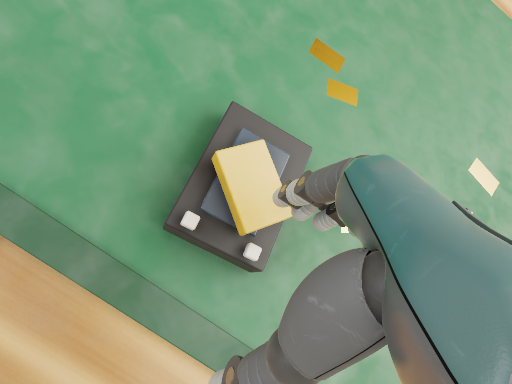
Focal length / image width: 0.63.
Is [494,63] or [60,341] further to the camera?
[494,63]

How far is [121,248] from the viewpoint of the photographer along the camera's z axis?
268mm

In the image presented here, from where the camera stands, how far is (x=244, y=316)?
0.286 m

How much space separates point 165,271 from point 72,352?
0.284 ft

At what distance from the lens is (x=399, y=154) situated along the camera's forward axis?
391 mm

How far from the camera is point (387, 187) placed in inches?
4.26

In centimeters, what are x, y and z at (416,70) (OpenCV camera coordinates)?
(21.6, -16.3, 43.9)

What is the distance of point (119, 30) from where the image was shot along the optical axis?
1.036 ft

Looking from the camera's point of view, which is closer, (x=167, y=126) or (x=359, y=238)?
(x=359, y=238)

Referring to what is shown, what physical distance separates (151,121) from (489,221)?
41.8 centimetres

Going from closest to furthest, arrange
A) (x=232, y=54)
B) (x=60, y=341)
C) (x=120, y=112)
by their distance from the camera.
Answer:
(x=60, y=341) → (x=120, y=112) → (x=232, y=54)

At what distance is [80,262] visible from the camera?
9.98 inches

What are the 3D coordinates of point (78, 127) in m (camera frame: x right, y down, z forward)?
(-0.153, -0.056, 0.281)

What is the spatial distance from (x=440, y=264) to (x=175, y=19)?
35.2cm

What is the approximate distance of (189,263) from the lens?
0.282 m

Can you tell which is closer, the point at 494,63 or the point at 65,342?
the point at 65,342

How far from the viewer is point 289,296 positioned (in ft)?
0.995

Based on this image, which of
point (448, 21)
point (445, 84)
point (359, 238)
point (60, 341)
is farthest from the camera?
point (448, 21)

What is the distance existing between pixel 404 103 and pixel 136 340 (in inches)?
15.66

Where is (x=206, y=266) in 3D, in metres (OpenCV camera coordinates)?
(-0.043, 0.065, 0.286)

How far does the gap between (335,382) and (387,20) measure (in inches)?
17.58

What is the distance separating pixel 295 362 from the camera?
0.107 metres

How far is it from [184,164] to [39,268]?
0.462 ft
